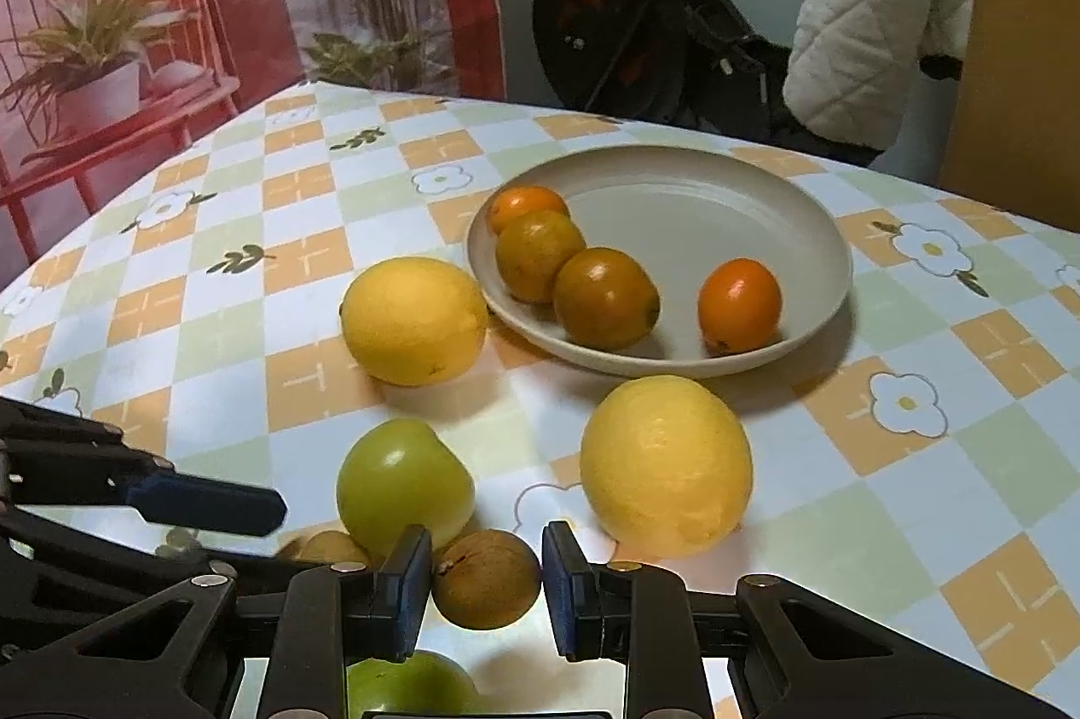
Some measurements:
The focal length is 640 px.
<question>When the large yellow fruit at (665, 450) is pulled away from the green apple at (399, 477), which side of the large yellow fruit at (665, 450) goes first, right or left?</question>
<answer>right</answer>
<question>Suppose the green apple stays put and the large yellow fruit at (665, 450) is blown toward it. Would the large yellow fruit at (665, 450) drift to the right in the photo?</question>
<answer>no</answer>
